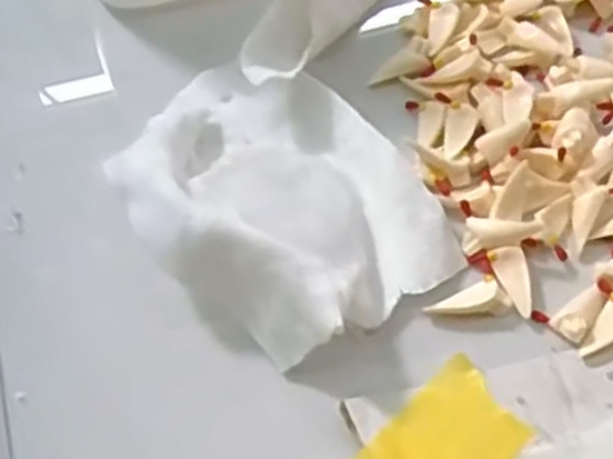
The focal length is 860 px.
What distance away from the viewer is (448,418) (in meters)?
0.151

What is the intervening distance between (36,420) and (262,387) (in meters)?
0.041

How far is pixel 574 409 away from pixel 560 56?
0.266 ft

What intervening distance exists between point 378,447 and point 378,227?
4.6 centimetres

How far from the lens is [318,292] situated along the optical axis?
0.148m

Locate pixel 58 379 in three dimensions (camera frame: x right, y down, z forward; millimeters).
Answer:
(-46, 28, 160)

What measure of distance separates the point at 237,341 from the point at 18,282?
4.6 cm

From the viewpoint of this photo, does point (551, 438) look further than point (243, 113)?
No

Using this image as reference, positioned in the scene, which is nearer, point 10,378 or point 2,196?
point 10,378

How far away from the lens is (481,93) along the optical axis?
18.6 cm

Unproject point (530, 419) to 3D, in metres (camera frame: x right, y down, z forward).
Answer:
(0.040, 0.034, 0.150)

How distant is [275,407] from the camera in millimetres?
157

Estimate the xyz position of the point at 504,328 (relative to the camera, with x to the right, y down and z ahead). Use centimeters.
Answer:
(3.8, 1.9, 16.4)

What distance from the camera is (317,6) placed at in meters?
0.185

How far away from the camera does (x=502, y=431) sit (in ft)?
0.492

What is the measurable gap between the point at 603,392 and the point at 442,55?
3.25 inches

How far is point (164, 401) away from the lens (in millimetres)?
158

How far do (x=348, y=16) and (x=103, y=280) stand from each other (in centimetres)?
8.1

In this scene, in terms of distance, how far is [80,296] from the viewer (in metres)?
0.169

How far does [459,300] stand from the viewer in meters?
0.162

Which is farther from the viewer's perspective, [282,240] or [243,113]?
[243,113]
